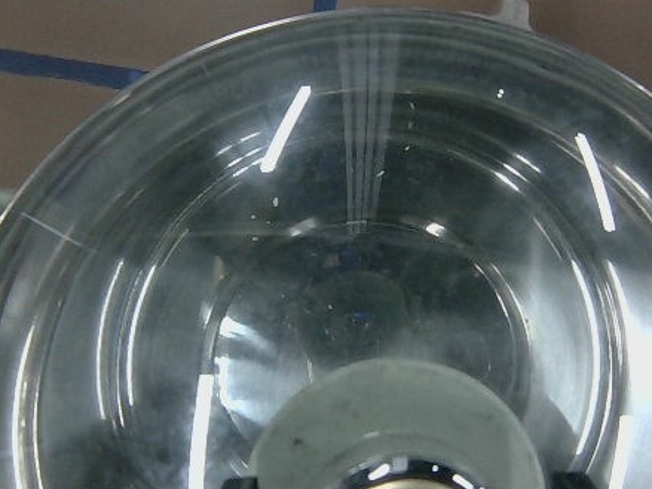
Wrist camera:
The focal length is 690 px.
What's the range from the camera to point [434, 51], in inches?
7.2 in
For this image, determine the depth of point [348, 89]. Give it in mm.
192 mm
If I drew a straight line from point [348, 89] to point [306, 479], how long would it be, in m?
0.105 m
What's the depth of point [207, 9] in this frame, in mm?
310 mm
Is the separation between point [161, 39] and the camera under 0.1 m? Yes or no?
No
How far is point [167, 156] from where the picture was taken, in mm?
193 mm
